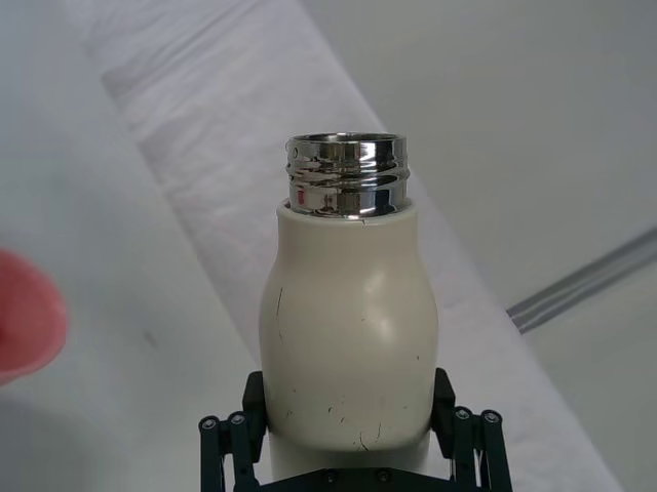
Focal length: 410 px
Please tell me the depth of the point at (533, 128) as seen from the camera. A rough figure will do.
~76 centimetres
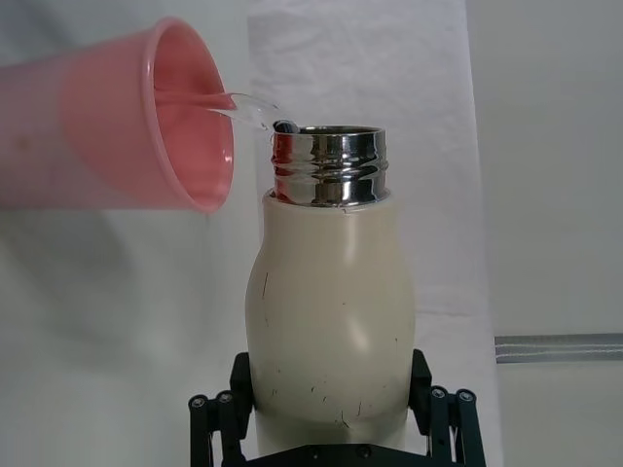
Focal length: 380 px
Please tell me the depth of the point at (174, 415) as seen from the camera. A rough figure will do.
~26 centimetres
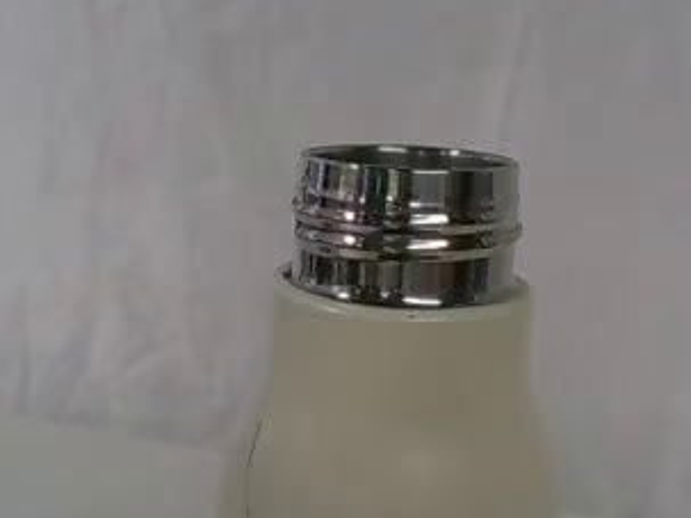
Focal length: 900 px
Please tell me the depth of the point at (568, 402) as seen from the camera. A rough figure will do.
~56 centimetres
